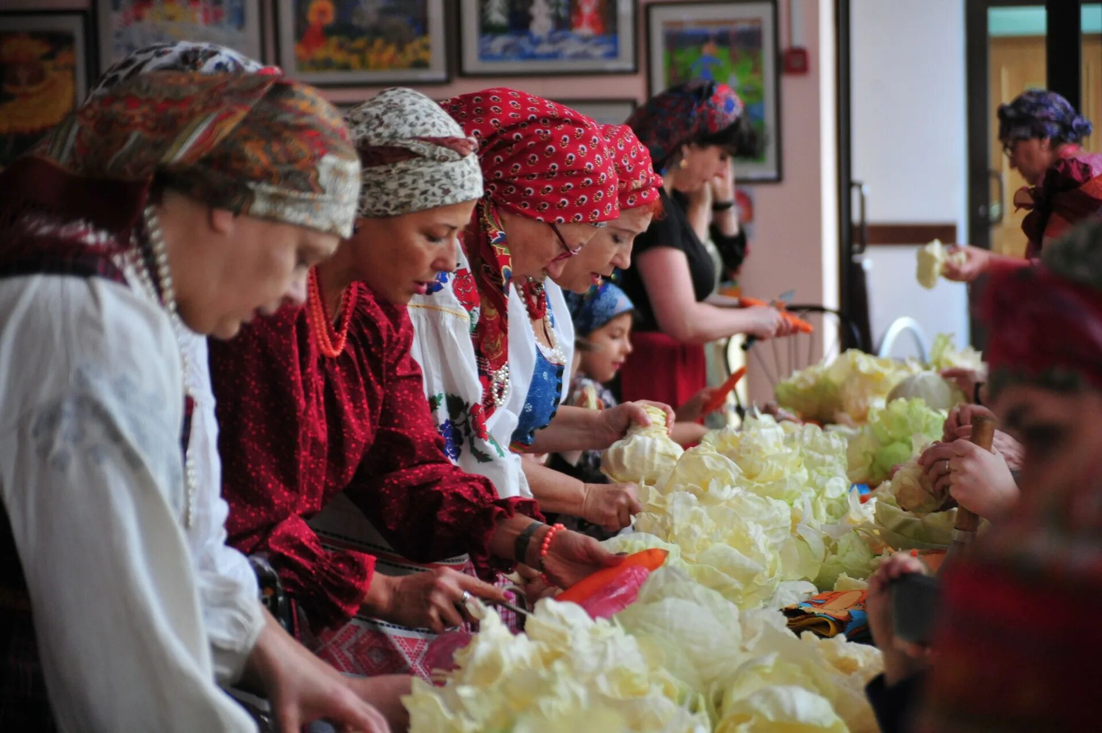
Query: Estimate how far from the lens the white pearl necklace at column 175, row 328 is. I need it in cm. Roughly is fine.
Result: 166
Query: What's the z-distance of the paisley headscarf at column 198, row 150 from the camera (cm)? Roughly is fine.
Result: 161
Query: Can you tell how far the pale green cabbage at column 892, row 439 is from the camera (cm)? Roughly is fine.
Result: 292
Query: Could you work out the distance between the spot at column 411, row 608 and the white pearl necklace at column 175, row 328 (cm)? Roughly is fine.
Result: 51
Query: Can you see whether the spot at column 398, row 189 or the spot at column 1066, row 86 is farther from the camera?
Result: spot at column 1066, row 86
Query: I need to know if the spot at column 250, row 240 is closer than 100 cm to the camera.
Result: no
